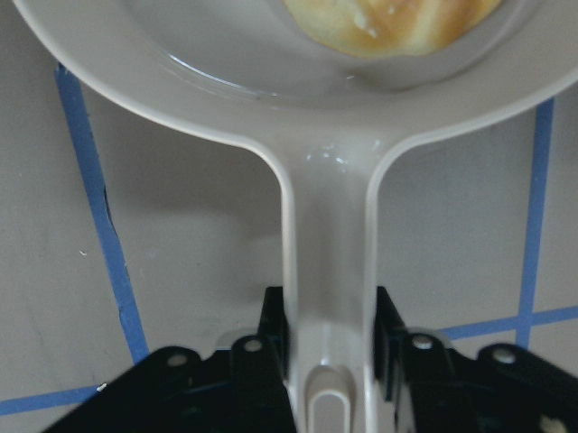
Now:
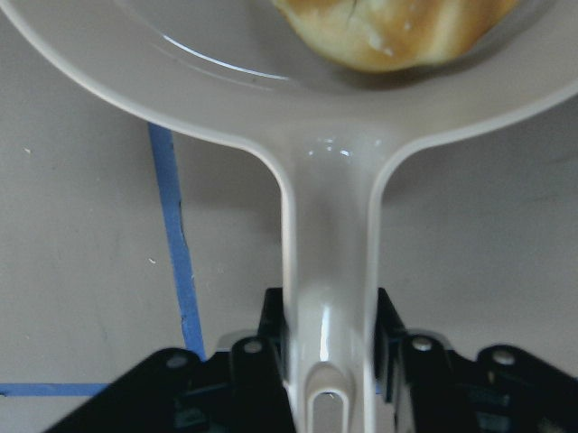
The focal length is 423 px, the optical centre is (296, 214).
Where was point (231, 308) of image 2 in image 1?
[168, 294]
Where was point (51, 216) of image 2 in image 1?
out of view
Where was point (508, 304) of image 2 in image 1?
[425, 257]
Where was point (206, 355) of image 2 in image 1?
[148, 347]
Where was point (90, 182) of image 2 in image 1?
[13, 179]
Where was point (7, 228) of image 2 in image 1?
out of view
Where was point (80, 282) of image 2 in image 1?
[10, 285]
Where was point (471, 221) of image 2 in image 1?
hidden
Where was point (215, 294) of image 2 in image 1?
[150, 281]
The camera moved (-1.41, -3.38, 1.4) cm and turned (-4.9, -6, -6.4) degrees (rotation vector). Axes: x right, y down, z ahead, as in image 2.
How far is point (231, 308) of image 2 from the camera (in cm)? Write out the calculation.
Match in image 1: (168, 294)
Lens distortion: small
Corrected for the turn = (168, 294) rotated by (4.9, 6, 6.4) degrees = (210, 244)
Disparity in y = 244 - 308 = -64 px
Pixels from centre = 244 - 214 = 30 px
Depth = (focal length * move down - pixels from centre * move ahead) / disparity = (423 * (-3.38) - 30 * 1.4) / (-64) = (-1429.74 - 42) / (-64) = -1471.74 / (-64) = 23.0 cm
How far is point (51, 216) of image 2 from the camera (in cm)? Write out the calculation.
Match in image 1: out of view, so can't triangulate
Depth by eye ≈ 20.5 cm
